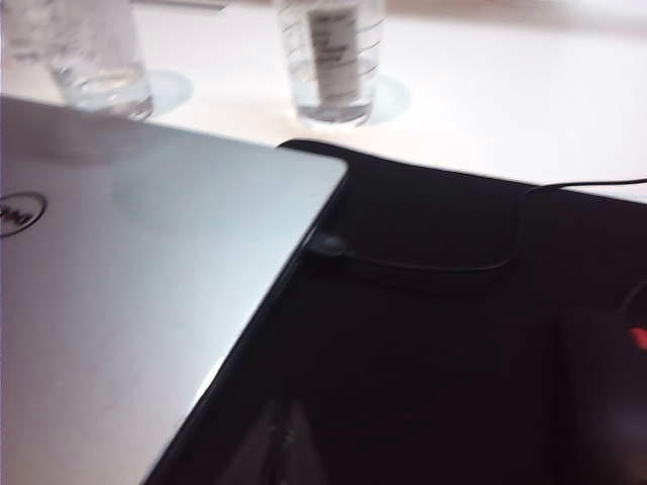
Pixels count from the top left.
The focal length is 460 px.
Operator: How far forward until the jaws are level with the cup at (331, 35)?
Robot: approx. 26.6 cm
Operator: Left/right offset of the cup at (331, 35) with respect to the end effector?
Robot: 0.5 cm to the right
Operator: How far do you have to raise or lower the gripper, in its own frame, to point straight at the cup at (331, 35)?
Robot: 3.8 cm up
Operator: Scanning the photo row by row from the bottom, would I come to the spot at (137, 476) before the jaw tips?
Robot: yes
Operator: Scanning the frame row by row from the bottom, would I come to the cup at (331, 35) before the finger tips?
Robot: no
